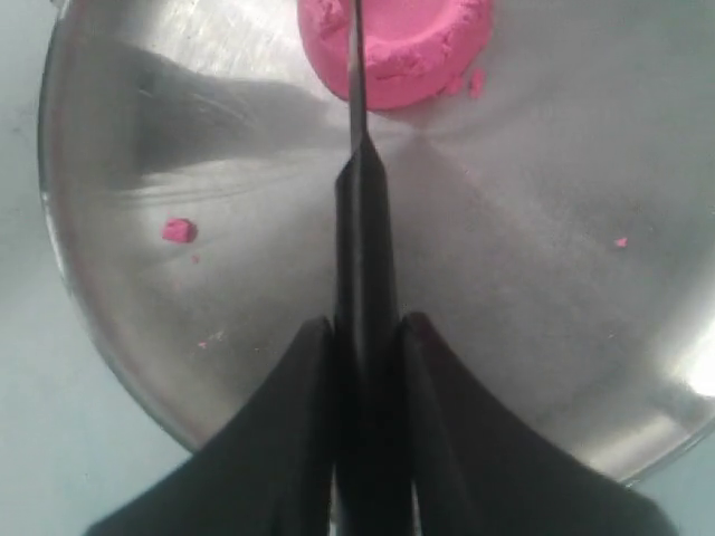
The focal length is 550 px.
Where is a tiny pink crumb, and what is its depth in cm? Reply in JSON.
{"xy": [180, 231], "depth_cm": 19.7}
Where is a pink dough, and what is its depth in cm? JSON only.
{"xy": [420, 41], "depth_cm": 18.0}
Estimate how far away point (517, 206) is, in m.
0.193
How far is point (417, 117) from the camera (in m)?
0.198
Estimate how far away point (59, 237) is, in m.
0.196
